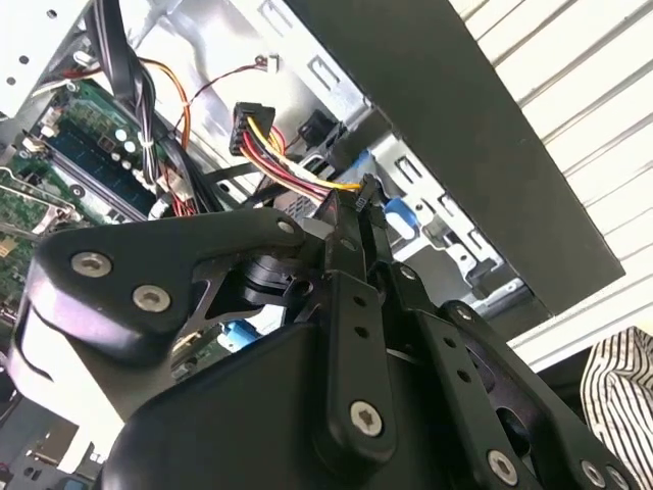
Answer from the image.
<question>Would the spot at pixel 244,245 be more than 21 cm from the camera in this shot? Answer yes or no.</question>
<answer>no</answer>
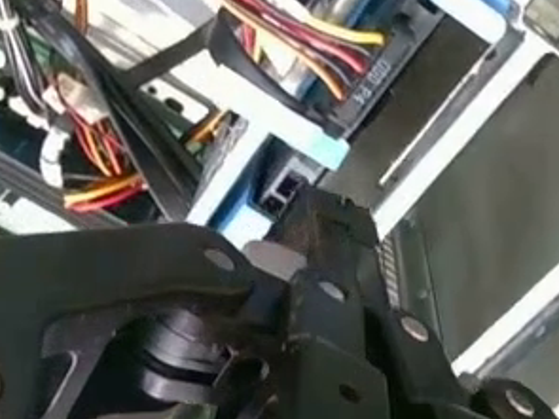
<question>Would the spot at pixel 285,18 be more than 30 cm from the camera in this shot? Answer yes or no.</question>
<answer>no</answer>
